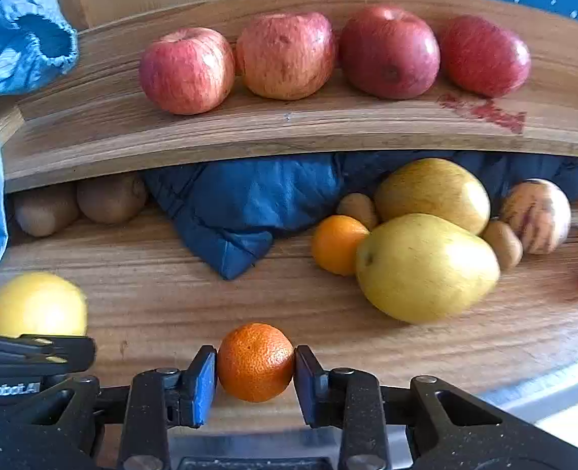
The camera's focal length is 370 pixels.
Question: farther from camera: the small orange at (256, 362) than the spot at (459, 84)?
Answer: No

Question: Estimate how far from the lens the spot at (75, 114) is. A rough figure will do.
Answer: ~28 centimetres

Question: how far the small orange at (256, 362) from the spot at (75, 114)
A rough figure will do.
Answer: ~28 centimetres

